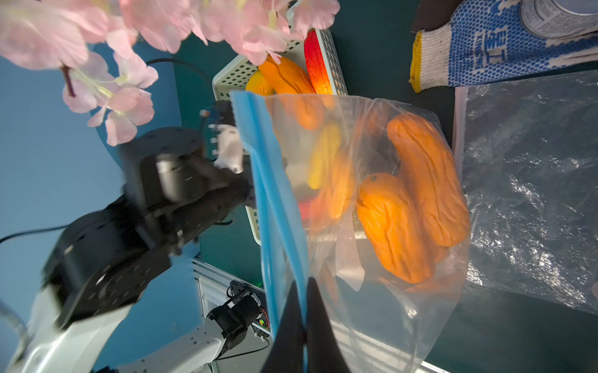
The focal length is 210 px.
Let me know the depth of the blue-and-white glove seen at (485, 48). Use centimetres. Just the number.
Answer:
25
Can you tell how far point (545, 178) is from the camera in centimetres? Just the number.
Answer:
25
Need depth of point (479, 291) from the camera. Use centimetres. Just the number.
Answer:
31
